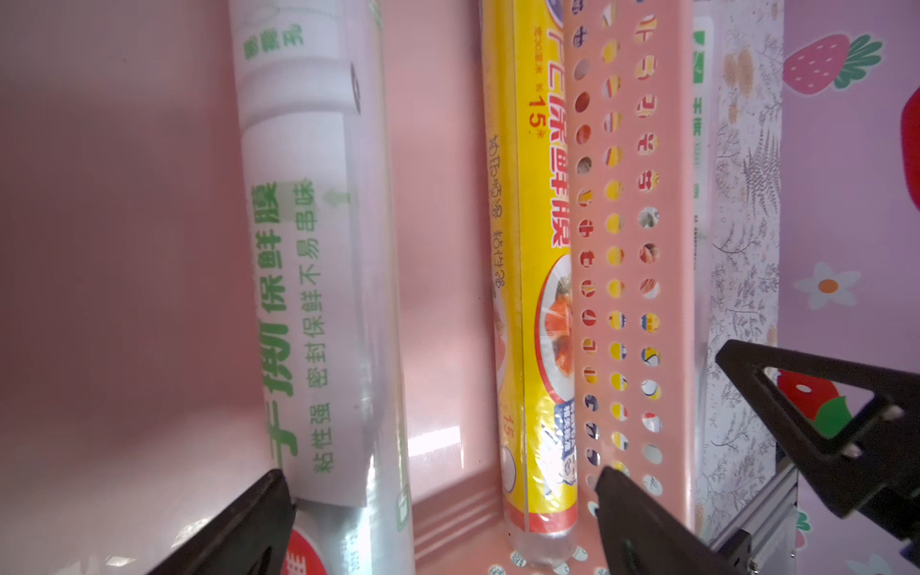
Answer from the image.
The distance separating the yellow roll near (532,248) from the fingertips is ten centimetres.
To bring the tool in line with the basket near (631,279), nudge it right.
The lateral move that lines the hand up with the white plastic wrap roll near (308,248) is four centimetres left.
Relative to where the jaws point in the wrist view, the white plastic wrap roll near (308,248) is six centimetres up.
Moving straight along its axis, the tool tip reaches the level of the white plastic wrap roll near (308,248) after two centimetres.
